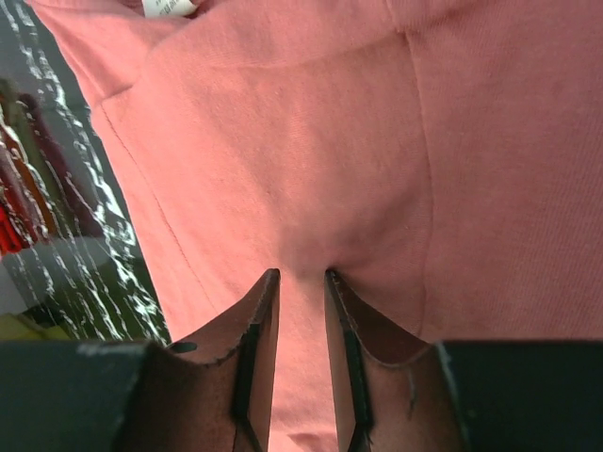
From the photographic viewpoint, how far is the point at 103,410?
0.100ft

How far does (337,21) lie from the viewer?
0.11 metres

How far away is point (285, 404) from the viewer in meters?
0.19

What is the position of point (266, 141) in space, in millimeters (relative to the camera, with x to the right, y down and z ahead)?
(-15, -35, 146)

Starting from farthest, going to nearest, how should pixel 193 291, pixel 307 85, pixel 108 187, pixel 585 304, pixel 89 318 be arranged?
1. pixel 89 318
2. pixel 108 187
3. pixel 193 291
4. pixel 307 85
5. pixel 585 304

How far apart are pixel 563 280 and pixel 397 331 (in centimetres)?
5.7

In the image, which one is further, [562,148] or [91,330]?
[91,330]

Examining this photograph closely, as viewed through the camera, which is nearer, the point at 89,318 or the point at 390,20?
the point at 390,20

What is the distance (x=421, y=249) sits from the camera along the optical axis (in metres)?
0.13

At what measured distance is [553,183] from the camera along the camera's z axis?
0.322ft

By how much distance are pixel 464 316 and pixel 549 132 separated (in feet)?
0.21

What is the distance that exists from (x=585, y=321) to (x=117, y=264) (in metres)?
0.30

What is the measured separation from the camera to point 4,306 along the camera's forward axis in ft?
2.08

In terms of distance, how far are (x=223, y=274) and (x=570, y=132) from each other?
0.511 ft

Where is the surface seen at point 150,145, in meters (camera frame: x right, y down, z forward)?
(-0.081, -0.044, 0.191)

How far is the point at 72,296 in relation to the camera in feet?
1.41

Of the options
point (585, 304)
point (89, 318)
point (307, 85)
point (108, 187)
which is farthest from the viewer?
point (89, 318)

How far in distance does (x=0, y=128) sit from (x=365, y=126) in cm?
38.7

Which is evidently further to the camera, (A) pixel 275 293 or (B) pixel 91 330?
(B) pixel 91 330

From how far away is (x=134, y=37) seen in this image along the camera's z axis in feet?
0.54

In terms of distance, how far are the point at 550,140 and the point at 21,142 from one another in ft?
1.30

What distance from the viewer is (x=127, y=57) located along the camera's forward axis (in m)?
0.17

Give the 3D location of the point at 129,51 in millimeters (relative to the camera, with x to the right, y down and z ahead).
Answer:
(-82, -83, 170)
